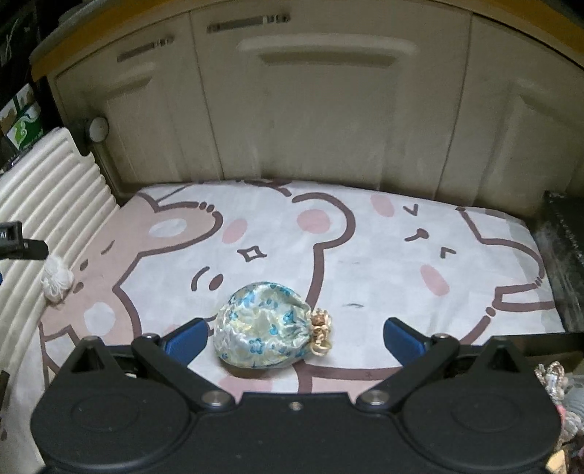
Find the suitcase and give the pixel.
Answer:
(47, 197)

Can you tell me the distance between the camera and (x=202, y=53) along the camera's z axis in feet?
0.90

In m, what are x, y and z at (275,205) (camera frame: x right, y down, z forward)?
(-0.030, -0.066, 0.379)

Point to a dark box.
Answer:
(562, 255)

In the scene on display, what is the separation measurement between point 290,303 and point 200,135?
30.3 cm

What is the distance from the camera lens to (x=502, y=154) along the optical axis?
0.943ft

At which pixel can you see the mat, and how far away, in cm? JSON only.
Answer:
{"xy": [365, 255], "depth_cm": 31.1}

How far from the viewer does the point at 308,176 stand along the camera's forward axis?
1.318 feet

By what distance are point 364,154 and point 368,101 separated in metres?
0.08

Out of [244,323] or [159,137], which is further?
[159,137]

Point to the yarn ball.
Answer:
(57,279)

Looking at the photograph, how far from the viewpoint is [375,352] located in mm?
229

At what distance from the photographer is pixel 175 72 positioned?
0.30 metres

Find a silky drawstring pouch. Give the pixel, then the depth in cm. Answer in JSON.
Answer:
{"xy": [263, 328], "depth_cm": 21.9}

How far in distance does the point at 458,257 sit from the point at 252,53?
367mm

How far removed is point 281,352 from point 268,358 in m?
0.01

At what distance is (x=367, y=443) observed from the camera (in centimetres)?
4.2

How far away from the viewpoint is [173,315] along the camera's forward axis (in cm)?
26.6

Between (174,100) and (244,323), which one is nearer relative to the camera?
(244,323)

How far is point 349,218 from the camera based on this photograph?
35.3 centimetres

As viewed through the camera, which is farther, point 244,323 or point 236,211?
point 236,211

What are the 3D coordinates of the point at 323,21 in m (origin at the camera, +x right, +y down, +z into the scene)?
(0.030, -0.263, 0.224)
